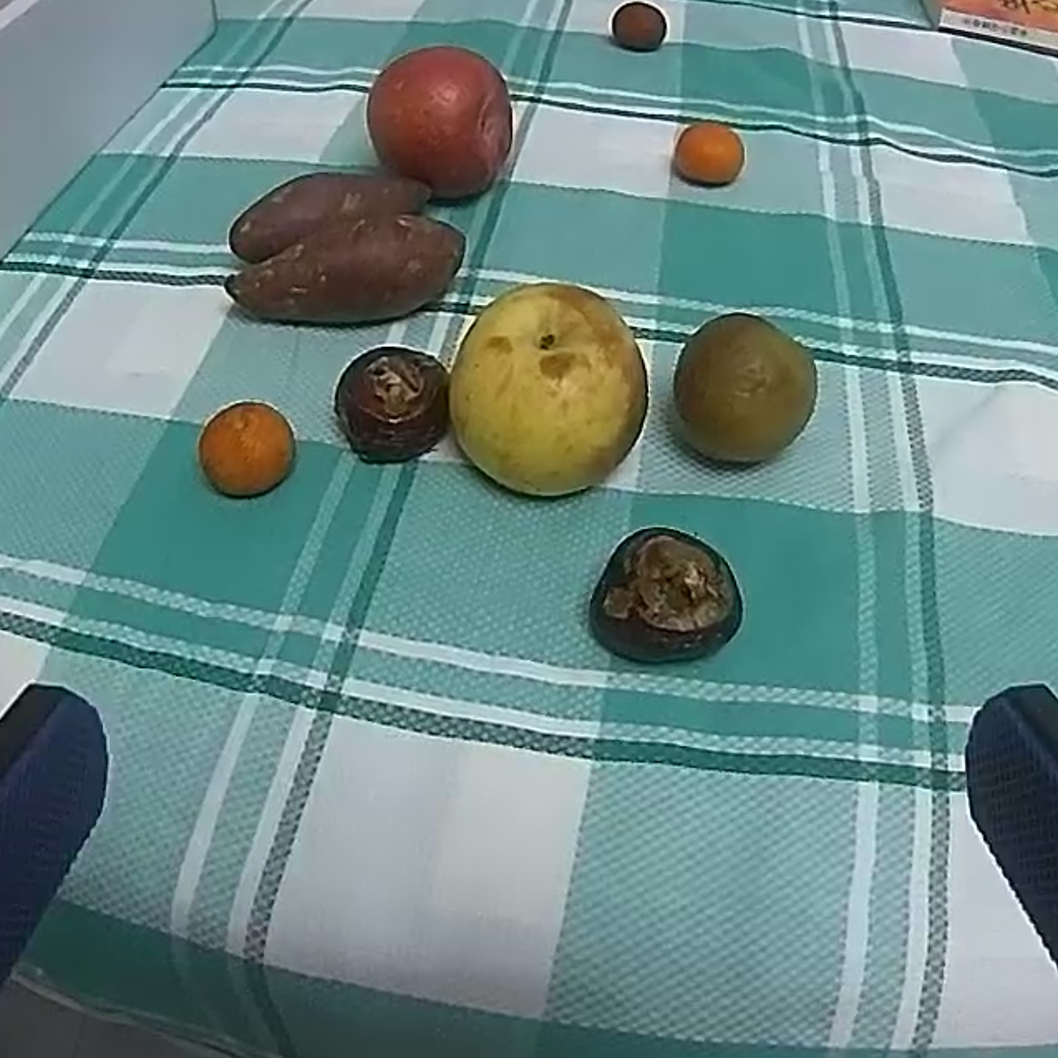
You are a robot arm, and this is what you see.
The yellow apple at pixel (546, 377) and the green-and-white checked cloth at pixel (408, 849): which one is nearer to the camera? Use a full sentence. Looking at the yellow apple at pixel (546, 377) and the green-and-white checked cloth at pixel (408, 849), the camera sits closer to the green-and-white checked cloth.
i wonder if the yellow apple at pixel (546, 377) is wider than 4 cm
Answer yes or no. yes
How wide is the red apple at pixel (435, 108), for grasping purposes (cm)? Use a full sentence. The red apple at pixel (435, 108) is approximately 6.7 cm in width.
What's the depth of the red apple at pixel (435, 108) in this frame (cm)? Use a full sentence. From the lens, the red apple at pixel (435, 108) is about 41.9 cm away.
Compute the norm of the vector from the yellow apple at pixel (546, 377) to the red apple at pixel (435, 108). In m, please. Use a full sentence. Measured point to point, the yellow apple at pixel (546, 377) and the red apple at pixel (435, 108) are 0.168 m apart.
